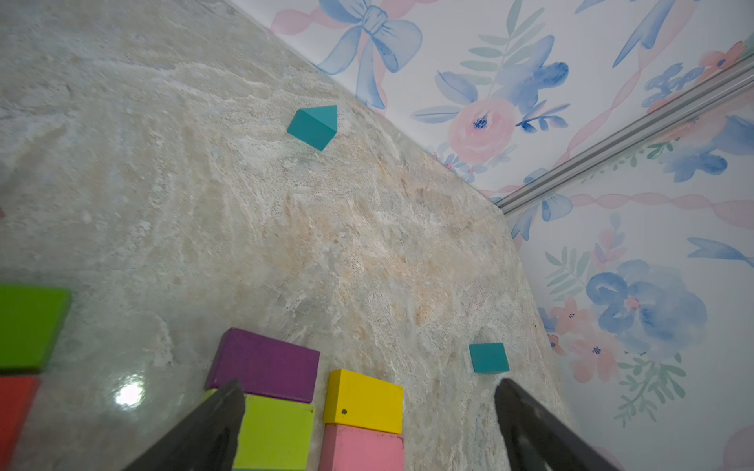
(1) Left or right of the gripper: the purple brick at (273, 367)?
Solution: left
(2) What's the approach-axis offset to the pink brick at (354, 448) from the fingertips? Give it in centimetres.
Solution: 3.1 cm
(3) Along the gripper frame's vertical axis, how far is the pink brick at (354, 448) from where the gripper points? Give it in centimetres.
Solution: down: 9.8 cm
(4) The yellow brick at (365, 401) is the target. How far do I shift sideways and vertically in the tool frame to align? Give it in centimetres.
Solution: left: 0.4 cm / down: 9.0 cm
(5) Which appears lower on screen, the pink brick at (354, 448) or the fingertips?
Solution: the pink brick at (354, 448)
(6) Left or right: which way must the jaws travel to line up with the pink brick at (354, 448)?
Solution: left
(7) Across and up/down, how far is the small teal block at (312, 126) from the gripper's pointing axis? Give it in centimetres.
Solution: left: 5.8 cm / up: 6.4 cm
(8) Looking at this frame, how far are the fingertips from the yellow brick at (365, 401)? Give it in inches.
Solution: 4.2 in
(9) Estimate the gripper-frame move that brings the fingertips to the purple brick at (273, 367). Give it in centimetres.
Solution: left: 5.8 cm / down: 4.6 cm / forward: 4.5 cm
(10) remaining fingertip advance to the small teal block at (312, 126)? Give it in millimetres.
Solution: 217 mm
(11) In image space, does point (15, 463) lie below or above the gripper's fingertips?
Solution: below
